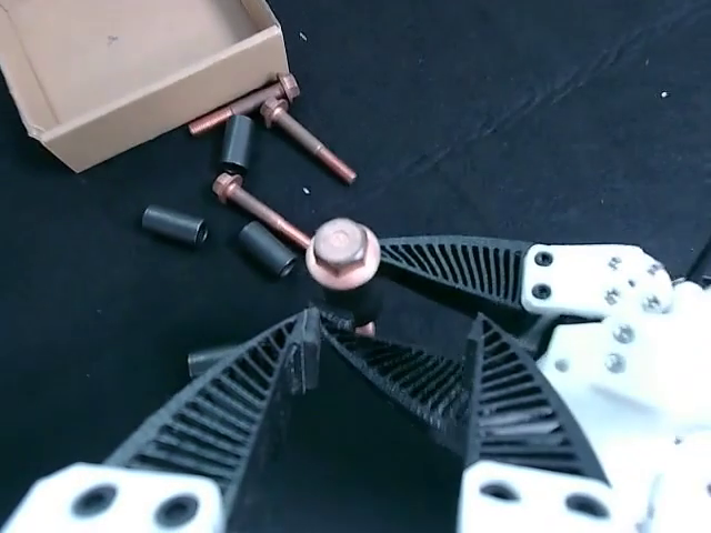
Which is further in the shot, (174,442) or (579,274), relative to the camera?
(579,274)

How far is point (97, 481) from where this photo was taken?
0.242 feet

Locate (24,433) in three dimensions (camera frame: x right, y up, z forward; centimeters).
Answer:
(-17.8, -9.0, 26.9)

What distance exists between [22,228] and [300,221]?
16.8 centimetres

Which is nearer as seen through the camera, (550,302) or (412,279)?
(550,302)

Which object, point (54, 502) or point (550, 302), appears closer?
point (54, 502)

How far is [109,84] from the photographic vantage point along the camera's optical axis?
33.2 cm

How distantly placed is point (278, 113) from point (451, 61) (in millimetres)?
124

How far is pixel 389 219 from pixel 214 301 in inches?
4.51

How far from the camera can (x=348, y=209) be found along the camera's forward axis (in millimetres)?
309

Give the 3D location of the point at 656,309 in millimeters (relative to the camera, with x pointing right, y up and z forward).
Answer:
(76, -11, 127)

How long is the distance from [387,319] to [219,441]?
0.204 meters

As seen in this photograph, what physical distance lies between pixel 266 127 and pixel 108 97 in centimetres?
10.6

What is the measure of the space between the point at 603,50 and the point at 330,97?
0.190 metres

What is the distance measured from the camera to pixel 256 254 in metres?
0.291

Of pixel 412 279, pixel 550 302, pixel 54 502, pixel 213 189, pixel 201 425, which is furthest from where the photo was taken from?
pixel 213 189

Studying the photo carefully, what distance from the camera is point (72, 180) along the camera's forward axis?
31.5cm

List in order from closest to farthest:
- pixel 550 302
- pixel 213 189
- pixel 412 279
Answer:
1. pixel 550 302
2. pixel 412 279
3. pixel 213 189

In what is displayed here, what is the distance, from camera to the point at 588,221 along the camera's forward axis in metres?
0.307

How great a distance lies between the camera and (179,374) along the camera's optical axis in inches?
10.97

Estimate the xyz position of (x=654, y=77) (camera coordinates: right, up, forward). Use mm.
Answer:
(201, 127, 338)

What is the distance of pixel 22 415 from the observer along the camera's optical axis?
0.272m

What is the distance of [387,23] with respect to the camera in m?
0.351
